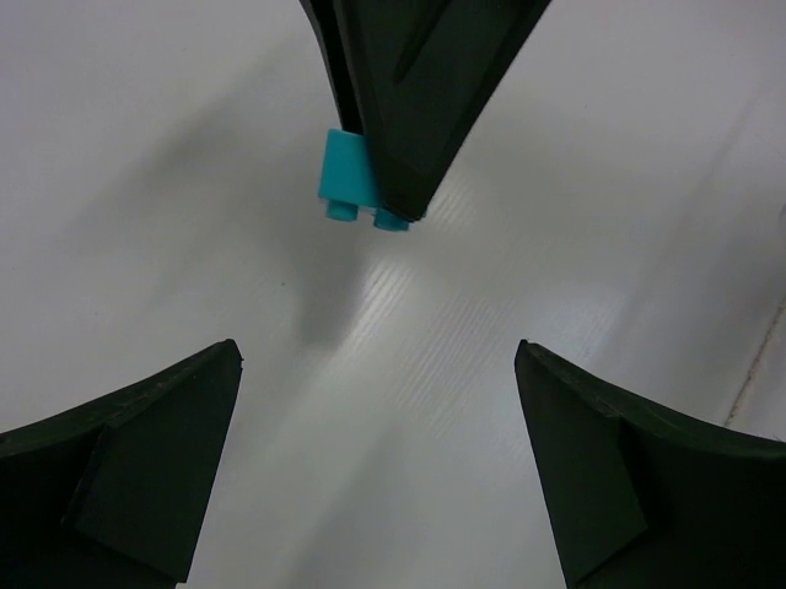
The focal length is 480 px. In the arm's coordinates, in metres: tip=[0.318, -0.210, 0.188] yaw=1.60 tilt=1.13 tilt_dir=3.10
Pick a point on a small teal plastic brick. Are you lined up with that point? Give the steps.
Small teal plastic brick: at (348, 184)
Spot straight below the gripper: (345, 390)
Offset right in the picture ≈ -0.011 m
Offset up in the picture ≈ 0.043 m
Picture right, in the arm's axes = (cos(yaw), sin(yaw)) = (cos(1.60), sin(1.60)) = (-0.029, 1.000)
Picture up, in the arm's axes = (-sin(yaw), cos(yaw)) = (-1.000, -0.029)
Move = offset right × picture right + offset up × picture up = -0.011 × (-0.029, 1.000) + 0.043 × (-1.000, -0.029) = (-0.043, -0.012) m
New position = tip + move = (0.318, -0.210) + (-0.043, -0.012) = (0.275, -0.222) m
Distance to move = √((-0.043)² + (-0.012)²) = 0.045 m
Lined up (within 0.02 m)? 0.045 ≥ 0.02, so no
